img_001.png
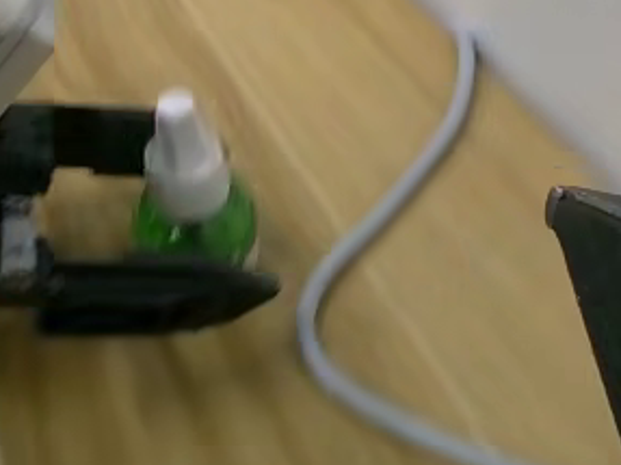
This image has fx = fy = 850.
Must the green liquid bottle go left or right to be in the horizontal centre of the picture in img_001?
right
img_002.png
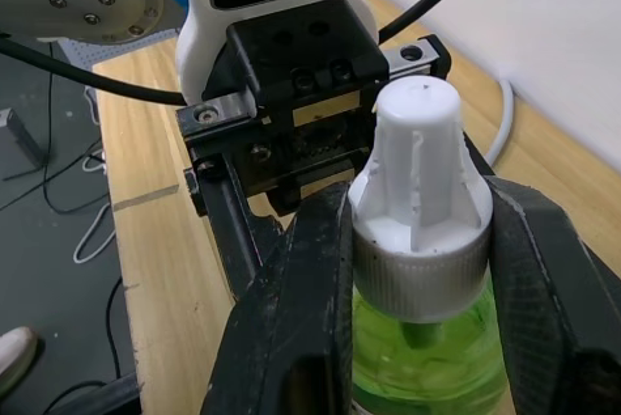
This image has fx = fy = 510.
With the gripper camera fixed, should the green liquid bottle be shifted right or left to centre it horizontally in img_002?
left
